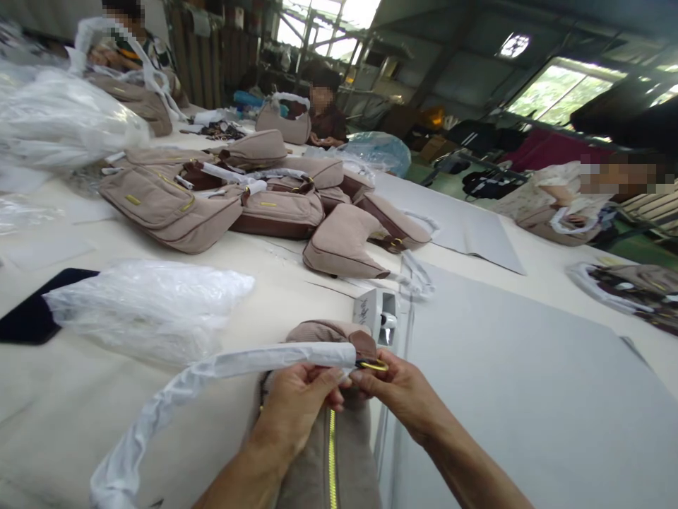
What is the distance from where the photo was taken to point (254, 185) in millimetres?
588

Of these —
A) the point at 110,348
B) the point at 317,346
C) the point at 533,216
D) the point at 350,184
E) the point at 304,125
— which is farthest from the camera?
the point at 533,216

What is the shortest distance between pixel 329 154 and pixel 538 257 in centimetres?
126.0

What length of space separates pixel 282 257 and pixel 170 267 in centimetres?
26.9

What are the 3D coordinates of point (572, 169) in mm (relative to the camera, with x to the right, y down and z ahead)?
(1232, -607, 1379)

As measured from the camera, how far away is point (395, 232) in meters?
0.770

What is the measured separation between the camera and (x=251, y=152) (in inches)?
26.44

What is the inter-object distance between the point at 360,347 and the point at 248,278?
0.318 meters

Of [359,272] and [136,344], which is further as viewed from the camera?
[359,272]

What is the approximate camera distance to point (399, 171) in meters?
3.152

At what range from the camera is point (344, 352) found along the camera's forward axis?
22.1cm

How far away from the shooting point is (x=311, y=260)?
22.40 inches

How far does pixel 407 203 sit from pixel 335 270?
81.8cm

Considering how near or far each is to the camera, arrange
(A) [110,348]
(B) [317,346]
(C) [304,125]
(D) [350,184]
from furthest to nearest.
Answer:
(C) [304,125]
(D) [350,184]
(A) [110,348]
(B) [317,346]

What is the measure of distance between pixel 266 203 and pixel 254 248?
16.5cm

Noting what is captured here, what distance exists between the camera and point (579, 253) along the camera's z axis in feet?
4.633

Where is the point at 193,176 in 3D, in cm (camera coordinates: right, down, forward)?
(-44.4, -31.7, 61.2)

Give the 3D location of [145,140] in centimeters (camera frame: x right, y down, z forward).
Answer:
(-71.5, -56.3, 71.0)

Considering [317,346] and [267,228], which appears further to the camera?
[267,228]

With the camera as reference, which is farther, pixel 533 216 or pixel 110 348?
pixel 533 216

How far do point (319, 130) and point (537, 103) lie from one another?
6.265 m

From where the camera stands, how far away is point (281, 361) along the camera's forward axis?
0.198 metres

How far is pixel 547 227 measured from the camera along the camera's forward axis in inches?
57.08
